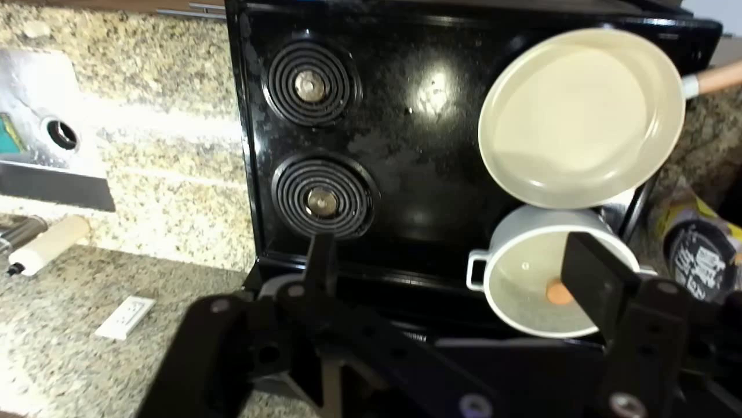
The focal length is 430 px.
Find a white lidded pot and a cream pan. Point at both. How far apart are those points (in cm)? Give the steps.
White lidded pot: at (522, 278), depth ≈ 78.8 cm
Cream pan: at (573, 122), depth ≈ 70.2 cm
Difference in the image plane ≈ 27.8 cm
Depth difference = 78.8 - 70.2 = 8.6 cm
Total distance = √(difference in the image plane² + depth difference²) = √(27.8² + 8.6²) = 29.1 cm
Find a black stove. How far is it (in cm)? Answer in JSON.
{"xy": [417, 175], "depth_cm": 81.7}
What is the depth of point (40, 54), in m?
0.887
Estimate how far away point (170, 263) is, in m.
1.107
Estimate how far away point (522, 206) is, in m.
0.802
